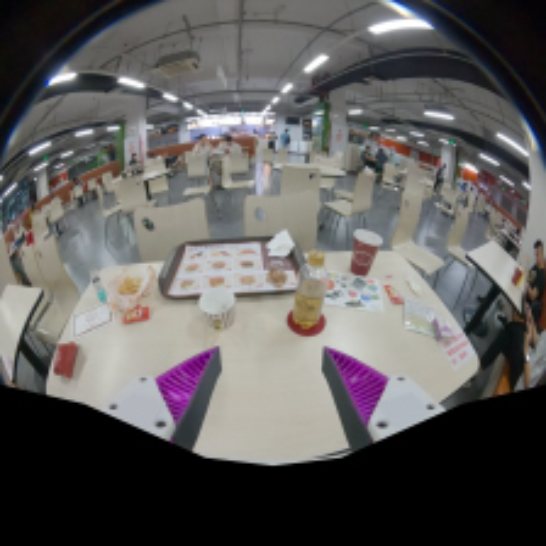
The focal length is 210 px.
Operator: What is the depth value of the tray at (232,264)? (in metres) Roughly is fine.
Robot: 0.65 m
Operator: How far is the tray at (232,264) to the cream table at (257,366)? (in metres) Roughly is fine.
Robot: 0.35 m
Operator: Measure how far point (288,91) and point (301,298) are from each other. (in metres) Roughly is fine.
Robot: 7.53 m
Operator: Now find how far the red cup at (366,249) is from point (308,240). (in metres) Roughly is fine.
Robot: 0.48 m
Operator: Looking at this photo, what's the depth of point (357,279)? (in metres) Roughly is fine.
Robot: 0.62 m
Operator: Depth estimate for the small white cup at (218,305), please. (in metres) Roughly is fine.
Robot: 0.44 m
